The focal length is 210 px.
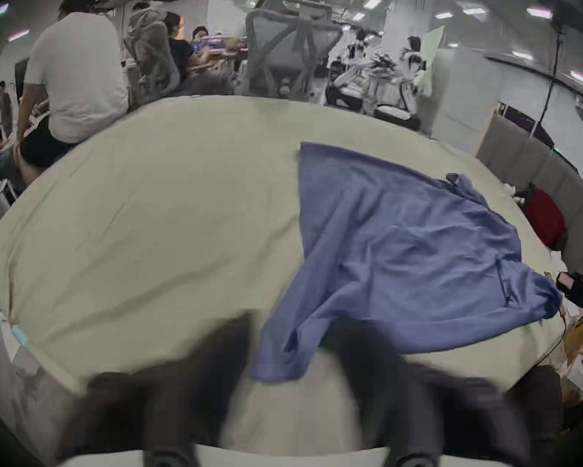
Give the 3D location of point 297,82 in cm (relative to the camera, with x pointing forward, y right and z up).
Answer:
(97.4, 3.3, 86.4)

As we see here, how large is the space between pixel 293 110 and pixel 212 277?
0.780 metres

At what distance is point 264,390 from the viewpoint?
14.7cm

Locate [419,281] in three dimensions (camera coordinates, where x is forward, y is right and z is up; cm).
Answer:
(24.1, 17.4, -6.6)

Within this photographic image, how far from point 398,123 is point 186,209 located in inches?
122.84

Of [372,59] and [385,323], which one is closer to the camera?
[385,323]

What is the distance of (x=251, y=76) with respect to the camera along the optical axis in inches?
36.57

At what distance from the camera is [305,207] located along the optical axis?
31.2 cm

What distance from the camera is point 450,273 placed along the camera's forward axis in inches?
9.96

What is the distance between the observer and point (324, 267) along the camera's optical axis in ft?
0.769

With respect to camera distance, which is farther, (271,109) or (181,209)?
(271,109)

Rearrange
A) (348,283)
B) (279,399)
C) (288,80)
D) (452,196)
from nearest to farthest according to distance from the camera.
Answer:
1. (279,399)
2. (348,283)
3. (452,196)
4. (288,80)

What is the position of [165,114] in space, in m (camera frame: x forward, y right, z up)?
(0.620, -0.499, 0.462)

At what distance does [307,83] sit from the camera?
1031mm

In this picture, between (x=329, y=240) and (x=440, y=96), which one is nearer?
(x=329, y=240)

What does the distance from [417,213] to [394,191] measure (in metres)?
0.067

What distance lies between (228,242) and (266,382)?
164mm

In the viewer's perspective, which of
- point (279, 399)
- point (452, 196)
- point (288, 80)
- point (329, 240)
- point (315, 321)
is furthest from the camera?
point (288, 80)

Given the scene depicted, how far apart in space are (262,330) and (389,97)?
3916 millimetres

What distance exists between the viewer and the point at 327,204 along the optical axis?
321mm

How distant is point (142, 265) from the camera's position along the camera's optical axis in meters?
0.204

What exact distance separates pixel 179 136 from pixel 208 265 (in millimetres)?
437

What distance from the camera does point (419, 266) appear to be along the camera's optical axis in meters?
0.256
